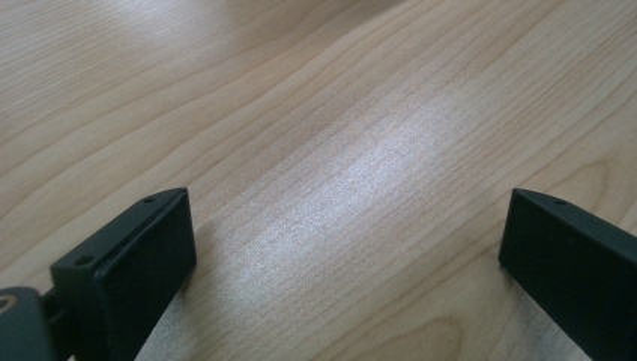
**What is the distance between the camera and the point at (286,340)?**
The camera is separated from the point at (286,340) by 0.090 m.

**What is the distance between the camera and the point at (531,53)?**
The camera is separated from the point at (531,53) by 0.137 m.

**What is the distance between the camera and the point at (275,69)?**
The camera is separated from the point at (275,69) by 0.133 m.

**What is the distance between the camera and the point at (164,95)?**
The camera is separated from the point at (164,95) by 0.127 m.

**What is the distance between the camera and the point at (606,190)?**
The camera is separated from the point at (606,190) by 0.109 m.

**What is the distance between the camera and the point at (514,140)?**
The camera is separated from the point at (514,140) by 0.118 m.

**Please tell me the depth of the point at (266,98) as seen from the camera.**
The distance between the camera and the point at (266,98) comes out to 0.126 m.

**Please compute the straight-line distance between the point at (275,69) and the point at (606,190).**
The real-world distance between the point at (275,69) and the point at (606,190) is approximately 0.126 m.

